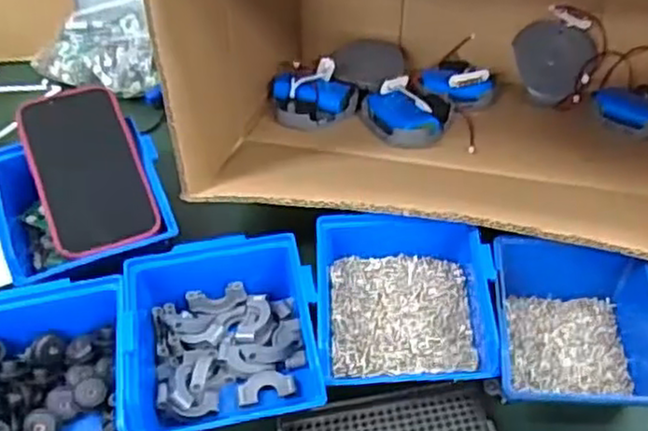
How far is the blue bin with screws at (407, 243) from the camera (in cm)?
49.3
